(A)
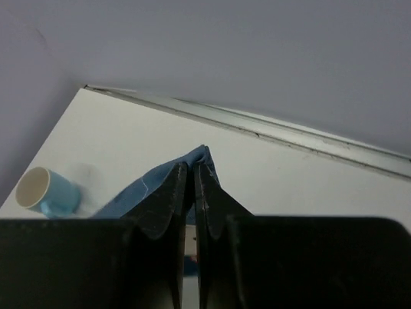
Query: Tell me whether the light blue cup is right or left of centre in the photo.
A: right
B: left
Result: B
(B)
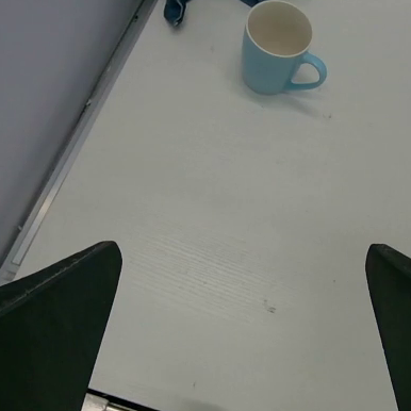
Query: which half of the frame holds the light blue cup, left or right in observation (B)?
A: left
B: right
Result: B
